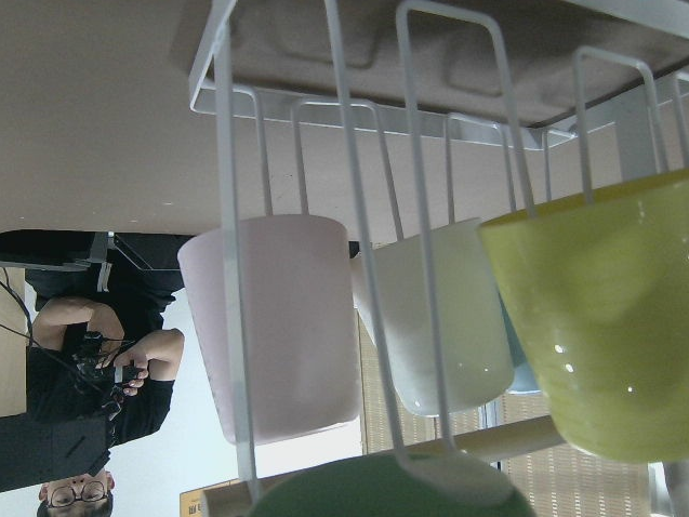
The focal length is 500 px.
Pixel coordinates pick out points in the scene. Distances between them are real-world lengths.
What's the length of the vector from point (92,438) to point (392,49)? ~116.2 cm
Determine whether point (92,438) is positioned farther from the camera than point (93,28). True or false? true
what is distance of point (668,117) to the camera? ~32.7 cm
